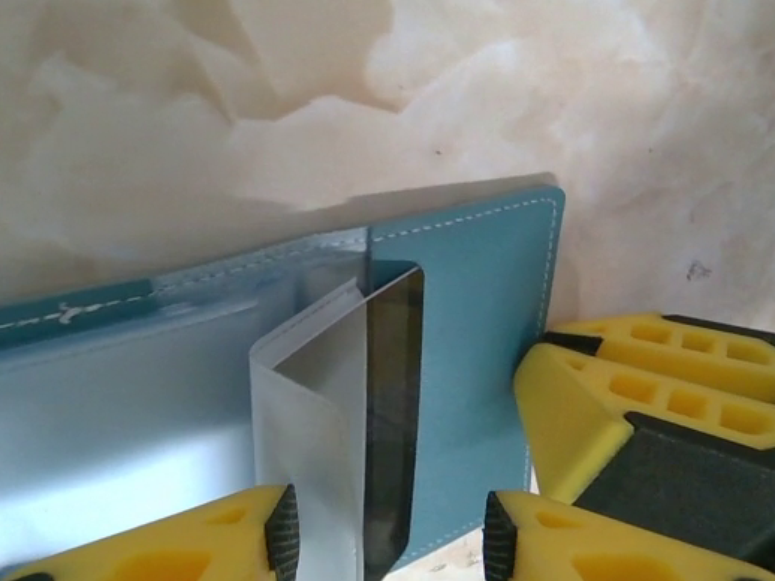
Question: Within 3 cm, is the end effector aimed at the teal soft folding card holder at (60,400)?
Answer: No.

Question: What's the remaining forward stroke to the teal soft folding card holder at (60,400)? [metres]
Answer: 0.016 m.

